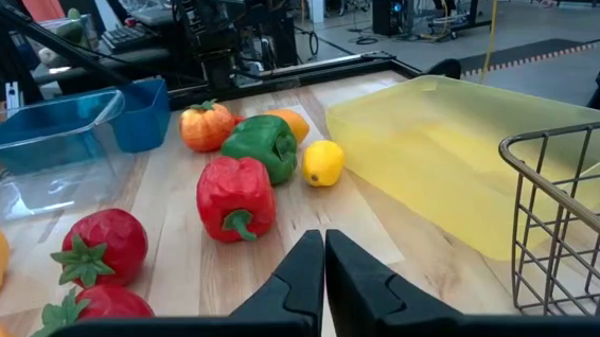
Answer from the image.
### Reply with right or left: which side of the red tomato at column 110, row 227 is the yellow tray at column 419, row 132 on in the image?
right

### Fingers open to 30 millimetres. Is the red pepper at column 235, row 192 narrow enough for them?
no

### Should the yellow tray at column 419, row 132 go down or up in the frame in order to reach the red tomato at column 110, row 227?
down

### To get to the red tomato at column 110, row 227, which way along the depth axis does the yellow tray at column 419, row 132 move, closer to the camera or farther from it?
closer

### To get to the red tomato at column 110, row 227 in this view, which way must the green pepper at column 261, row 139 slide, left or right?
left

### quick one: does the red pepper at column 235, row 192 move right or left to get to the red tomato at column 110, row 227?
left

